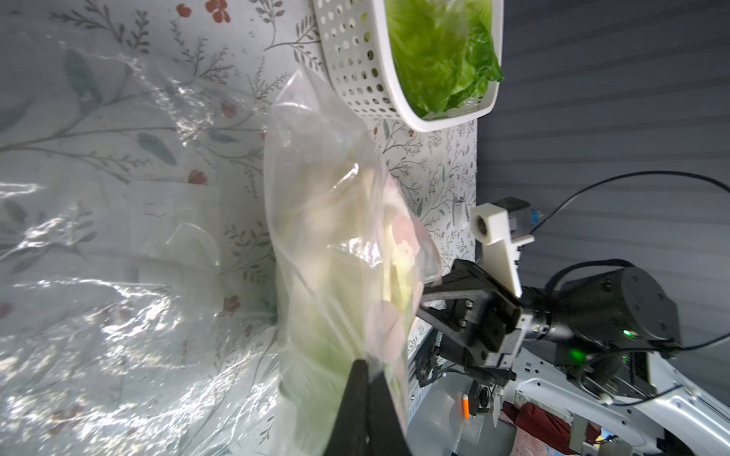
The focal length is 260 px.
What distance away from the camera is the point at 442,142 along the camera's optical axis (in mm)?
488

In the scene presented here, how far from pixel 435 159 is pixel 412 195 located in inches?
4.12

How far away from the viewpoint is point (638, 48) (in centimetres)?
46.9

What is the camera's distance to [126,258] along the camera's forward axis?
5.96 inches

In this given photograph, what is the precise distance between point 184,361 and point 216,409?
0.05 metres

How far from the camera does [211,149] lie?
0.18 meters

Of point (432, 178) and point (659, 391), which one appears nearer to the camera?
point (659, 391)

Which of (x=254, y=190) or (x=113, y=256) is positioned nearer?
(x=113, y=256)

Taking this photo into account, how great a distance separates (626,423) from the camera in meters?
0.37

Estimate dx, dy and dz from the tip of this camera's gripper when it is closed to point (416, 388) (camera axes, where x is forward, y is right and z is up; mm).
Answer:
(409, 101, -248)

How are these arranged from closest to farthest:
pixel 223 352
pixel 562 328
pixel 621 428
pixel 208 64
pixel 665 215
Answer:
pixel 208 64 → pixel 223 352 → pixel 562 328 → pixel 621 428 → pixel 665 215

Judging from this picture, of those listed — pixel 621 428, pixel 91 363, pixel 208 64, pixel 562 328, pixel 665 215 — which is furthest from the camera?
pixel 665 215

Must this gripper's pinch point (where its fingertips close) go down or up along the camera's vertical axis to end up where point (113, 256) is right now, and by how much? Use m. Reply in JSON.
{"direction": "up", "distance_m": 0.035}

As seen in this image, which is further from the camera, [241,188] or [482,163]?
[482,163]

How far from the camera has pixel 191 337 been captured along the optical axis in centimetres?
18.4

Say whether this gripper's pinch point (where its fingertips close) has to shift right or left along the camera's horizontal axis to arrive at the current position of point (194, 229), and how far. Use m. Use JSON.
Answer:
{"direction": "left", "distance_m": 0.118}

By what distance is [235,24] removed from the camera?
7.25 inches

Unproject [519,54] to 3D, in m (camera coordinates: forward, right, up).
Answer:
(0.576, 0.348, 0.367)

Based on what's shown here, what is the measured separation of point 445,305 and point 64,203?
30.2cm

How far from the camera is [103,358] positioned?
0.15 metres

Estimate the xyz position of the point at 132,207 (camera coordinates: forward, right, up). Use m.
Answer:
(0.151, -0.137, 0.011)

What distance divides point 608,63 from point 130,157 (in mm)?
750

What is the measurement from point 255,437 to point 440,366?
1.469 feet

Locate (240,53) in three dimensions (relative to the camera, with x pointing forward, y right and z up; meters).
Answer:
(0.189, -0.092, 0.121)

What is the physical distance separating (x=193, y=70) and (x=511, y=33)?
0.68 metres

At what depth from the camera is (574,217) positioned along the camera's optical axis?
60.0cm

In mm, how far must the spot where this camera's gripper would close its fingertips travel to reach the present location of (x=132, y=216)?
159
